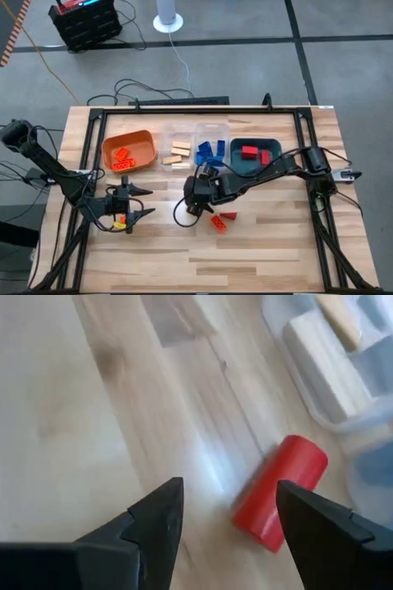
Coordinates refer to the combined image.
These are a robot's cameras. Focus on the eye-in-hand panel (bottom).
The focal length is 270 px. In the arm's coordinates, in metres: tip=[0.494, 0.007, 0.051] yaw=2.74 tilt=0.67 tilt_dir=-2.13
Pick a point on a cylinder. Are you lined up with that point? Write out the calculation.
Cylinder: pixel (287, 465)
Spot straight below the gripper: (215, 499)
Error right in the image ≈ 0.035 m
Error up in the image ≈ 0.016 m
Image right, in the arm's axes = (cos(yaw), sin(yaw)) = (cos(2.74), sin(2.74)) = (-0.920, 0.391)
Image up, in the arm's axes = (-sin(yaw), cos(yaw)) = (-0.391, -0.920)
Move = error right × image right + error up × image up = 0.035 × (-0.920, 0.391) + 0.016 × (-0.391, -0.920) = (-0.038, -0.001) m
Goal = tip + move = (0.494, 0.007) + (-0.038, -0.001) = (0.456, 0.006) m
Length of the move = √((-0.038)² + (-0.001)²) = 0.038 m
Lined up (within 0.02 m)? 0.038 ≥ 0.02, so no
